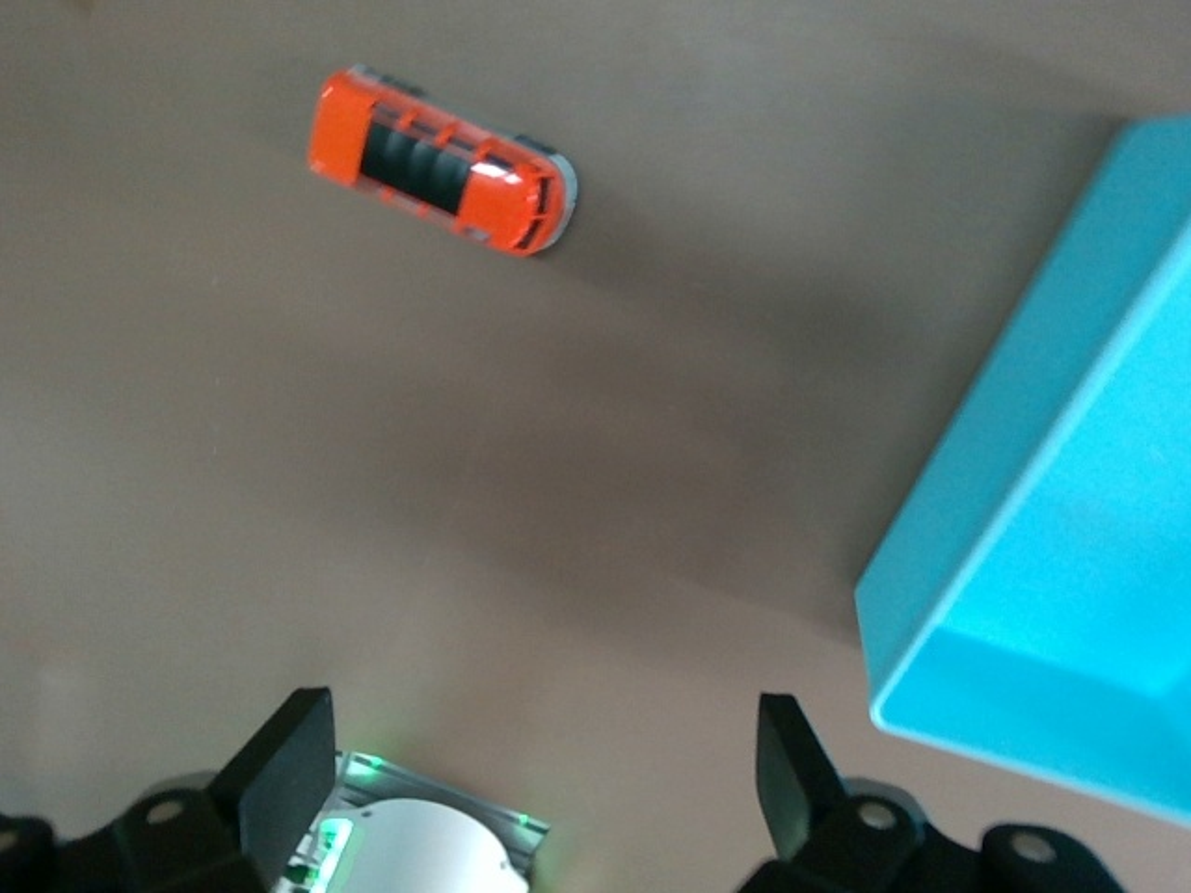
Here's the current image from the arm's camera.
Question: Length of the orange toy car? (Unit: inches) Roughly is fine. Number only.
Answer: 5

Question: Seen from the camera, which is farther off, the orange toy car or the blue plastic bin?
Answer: blue plastic bin

